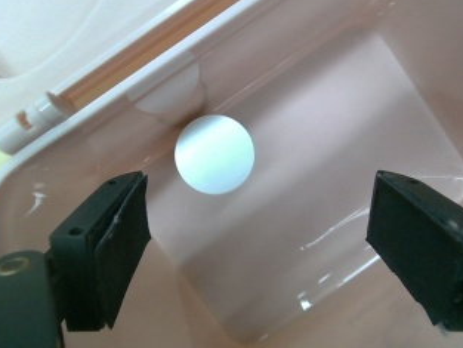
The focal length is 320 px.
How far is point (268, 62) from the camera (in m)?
0.212
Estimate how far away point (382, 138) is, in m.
0.221
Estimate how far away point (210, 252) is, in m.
0.219
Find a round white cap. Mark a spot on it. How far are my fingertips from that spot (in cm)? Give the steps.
Where the fingertips would meet: at (253, 191), depth ≈ 11.4 cm
Round white cap: at (215, 154), depth ≈ 16.1 cm
Ahead = object depth - fingertip depth = 16.1 - 11.4 = 4.7 cm
Right of the fingertips ≈ -1.5 cm
Down from the fingertips ≈ -1.5 cm
Straight-line distance = sqrt(ahead^2 + right^2 + down^2) = sqrt(4.7^2 + (-1.5)^2 + (-1.5)^2) = 5.2 cm
